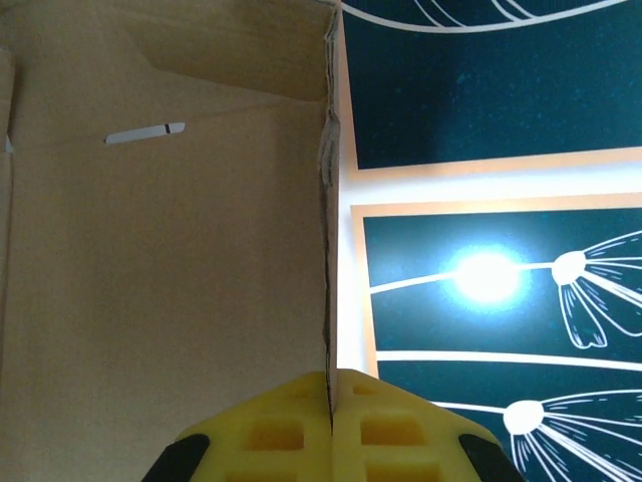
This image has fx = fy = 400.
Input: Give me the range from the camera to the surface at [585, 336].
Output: About 32.0 cm.
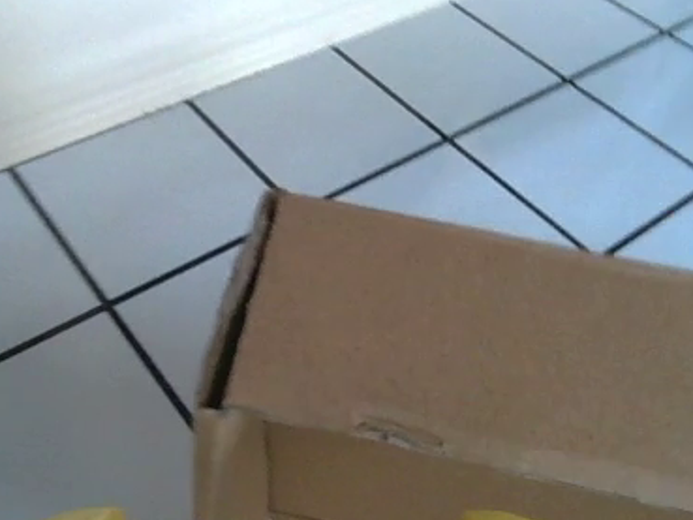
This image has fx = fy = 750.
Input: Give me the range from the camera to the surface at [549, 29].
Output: About 48.6 cm.
